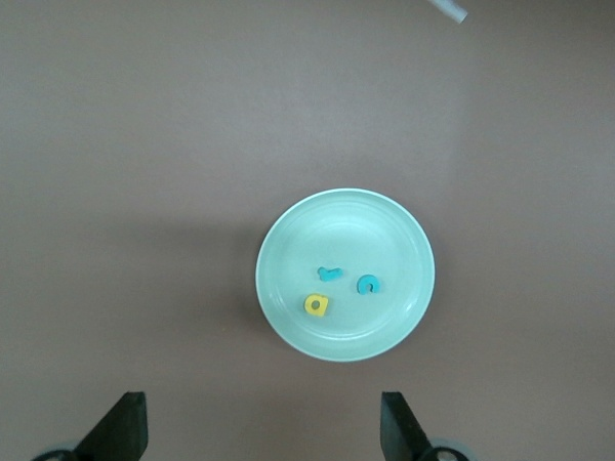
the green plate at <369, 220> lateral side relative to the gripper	right
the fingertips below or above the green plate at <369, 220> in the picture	below
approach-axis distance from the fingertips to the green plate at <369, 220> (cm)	29
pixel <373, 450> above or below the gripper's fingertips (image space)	below
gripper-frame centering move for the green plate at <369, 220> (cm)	right 10; up 7
